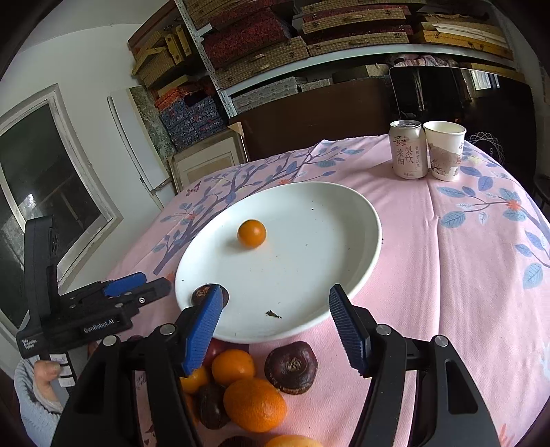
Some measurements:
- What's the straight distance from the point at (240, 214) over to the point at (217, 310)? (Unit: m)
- 0.245 meters.
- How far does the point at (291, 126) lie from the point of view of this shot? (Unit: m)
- 1.024 meters.
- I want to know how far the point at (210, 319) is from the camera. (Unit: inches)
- 3.8 inches.
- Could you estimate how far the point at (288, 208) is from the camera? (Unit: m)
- 0.327 meters.
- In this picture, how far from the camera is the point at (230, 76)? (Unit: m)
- 0.922 meters.
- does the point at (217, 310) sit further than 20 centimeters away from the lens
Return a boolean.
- False
